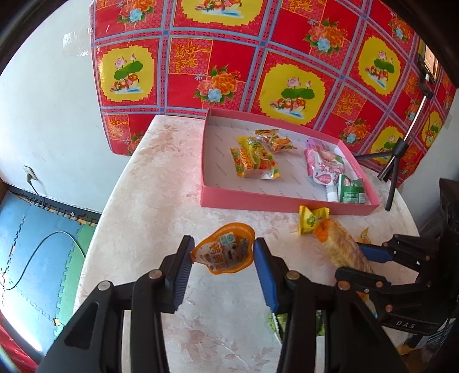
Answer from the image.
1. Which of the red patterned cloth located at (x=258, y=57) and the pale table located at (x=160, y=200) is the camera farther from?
the red patterned cloth
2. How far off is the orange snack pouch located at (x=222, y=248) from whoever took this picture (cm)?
10.4 centimeters
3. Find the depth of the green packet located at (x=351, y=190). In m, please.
0.195 meters
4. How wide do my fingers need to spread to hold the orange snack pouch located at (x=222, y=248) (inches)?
1.5 inches
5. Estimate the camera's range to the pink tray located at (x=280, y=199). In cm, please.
16.6 centimeters
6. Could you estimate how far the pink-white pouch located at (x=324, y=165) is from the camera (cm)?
21.6 centimeters
